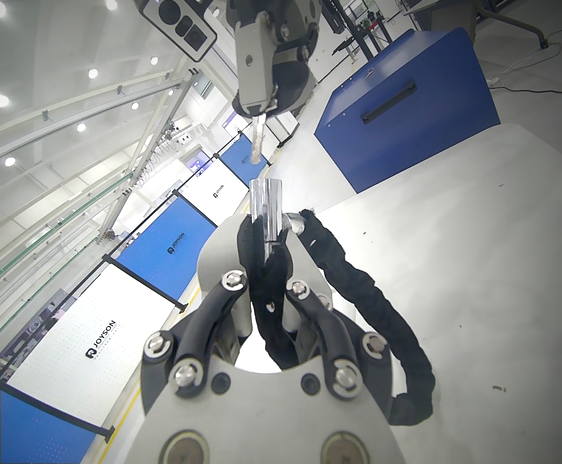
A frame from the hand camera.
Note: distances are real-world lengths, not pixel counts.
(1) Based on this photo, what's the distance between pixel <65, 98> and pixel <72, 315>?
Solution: 376 cm
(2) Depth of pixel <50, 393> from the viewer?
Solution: 177 cm
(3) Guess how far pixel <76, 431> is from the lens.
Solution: 199 cm
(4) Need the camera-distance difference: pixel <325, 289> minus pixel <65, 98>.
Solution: -322 cm
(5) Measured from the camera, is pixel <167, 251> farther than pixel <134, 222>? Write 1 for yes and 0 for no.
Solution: 0
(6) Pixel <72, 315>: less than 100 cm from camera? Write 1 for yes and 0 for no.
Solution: 0
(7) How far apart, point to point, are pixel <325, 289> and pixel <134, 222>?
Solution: 635 cm
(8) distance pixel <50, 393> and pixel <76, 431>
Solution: 65 cm
